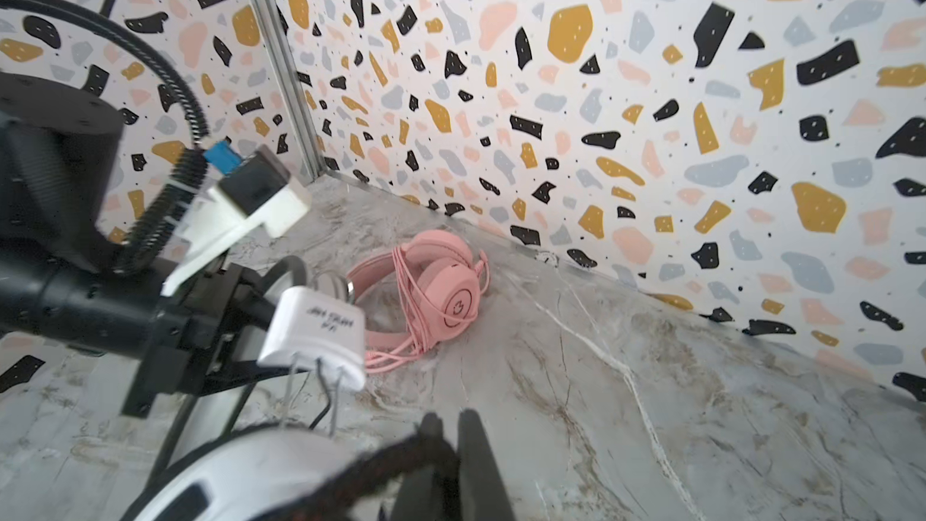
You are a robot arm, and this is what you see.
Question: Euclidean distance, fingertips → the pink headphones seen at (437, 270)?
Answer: That's about 42.7 cm.

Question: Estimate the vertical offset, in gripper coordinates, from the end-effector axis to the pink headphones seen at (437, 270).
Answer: The gripper should go 21.9 cm down.

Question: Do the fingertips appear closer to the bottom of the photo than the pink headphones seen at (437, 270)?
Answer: Yes.

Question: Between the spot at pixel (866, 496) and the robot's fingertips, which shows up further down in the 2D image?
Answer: In the 2D image, the spot at pixel (866, 496) appears further down.

